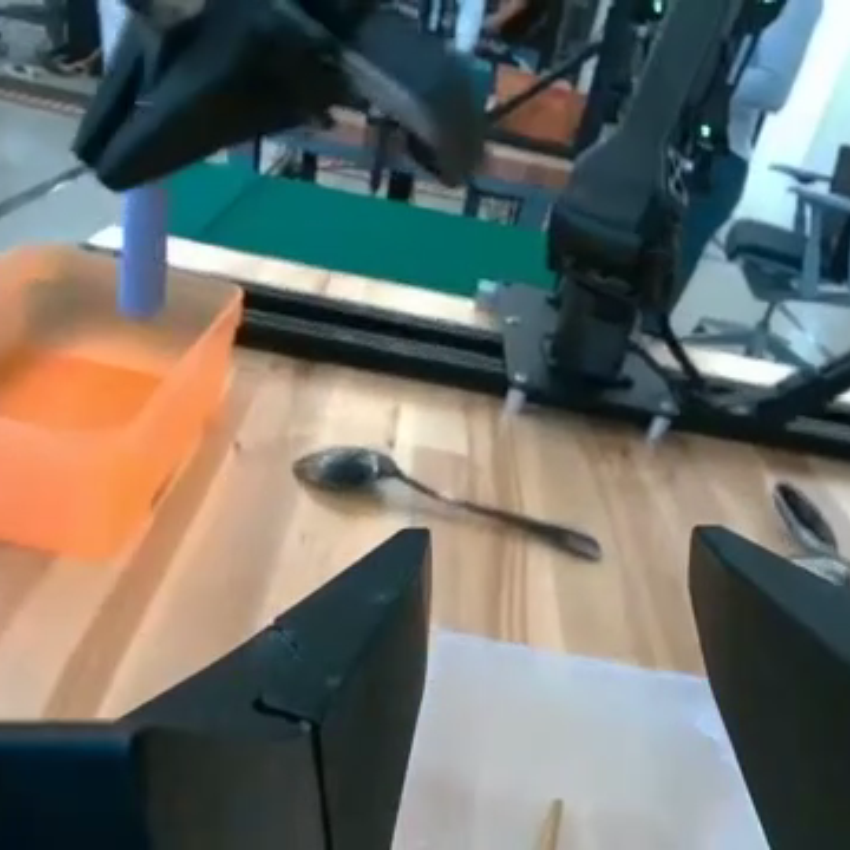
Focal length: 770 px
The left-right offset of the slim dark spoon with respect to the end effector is 0.096 m to the left.
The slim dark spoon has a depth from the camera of 0.421 m.
